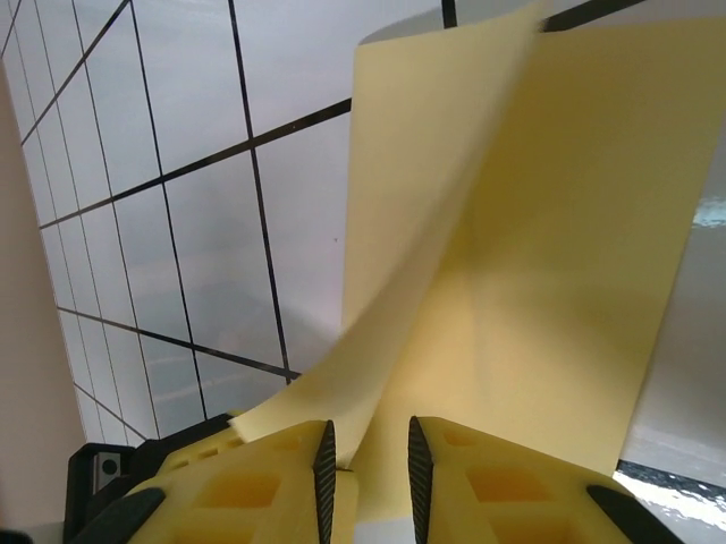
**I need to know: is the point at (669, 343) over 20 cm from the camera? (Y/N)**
N

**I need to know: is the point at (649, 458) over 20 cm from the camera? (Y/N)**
N

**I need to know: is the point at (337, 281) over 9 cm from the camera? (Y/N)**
Y

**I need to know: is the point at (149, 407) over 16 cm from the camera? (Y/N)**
Y

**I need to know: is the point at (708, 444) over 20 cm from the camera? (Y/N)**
N

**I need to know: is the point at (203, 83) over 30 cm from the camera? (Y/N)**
N

